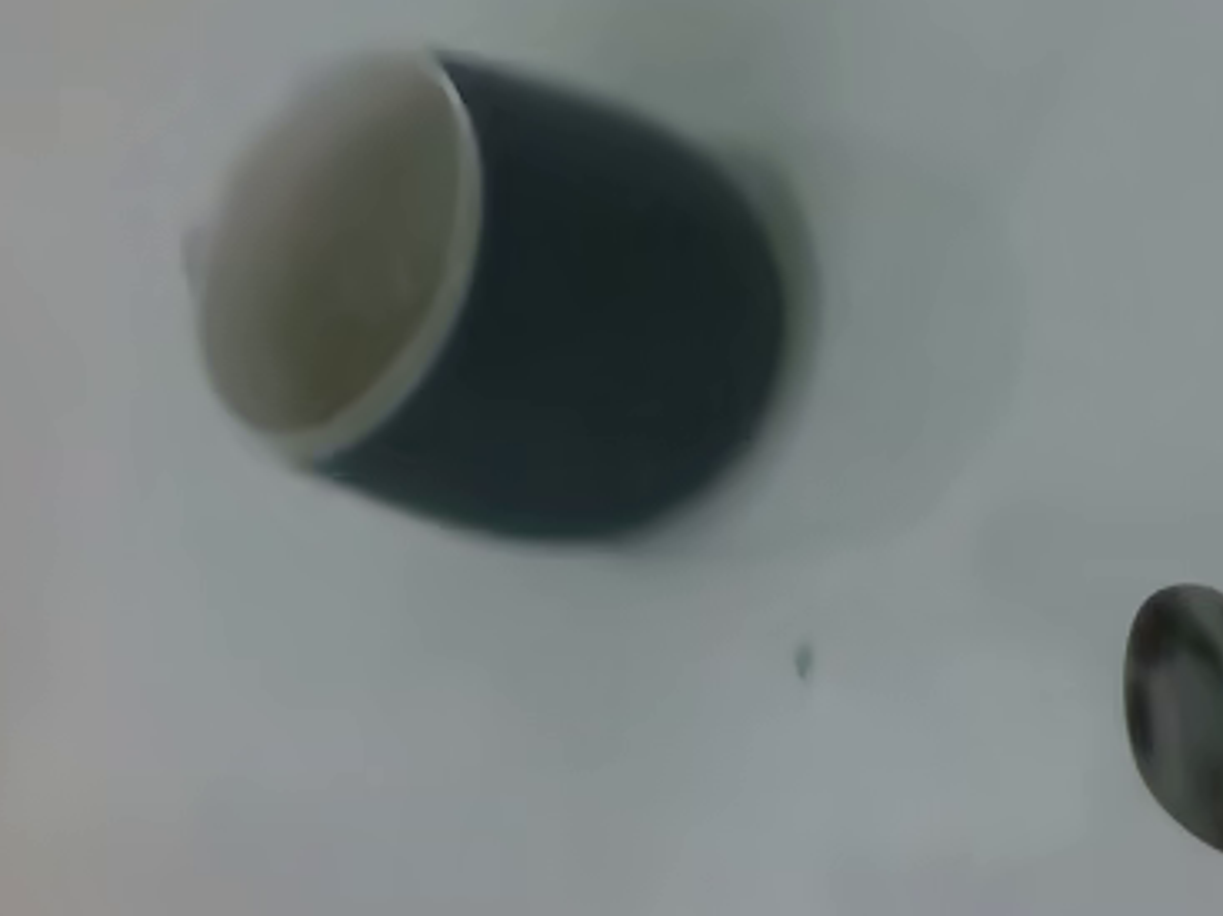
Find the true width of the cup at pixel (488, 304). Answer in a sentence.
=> That'd be about 4.4 inches.
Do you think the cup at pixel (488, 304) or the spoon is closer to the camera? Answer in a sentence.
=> The nearer one is the spoon.
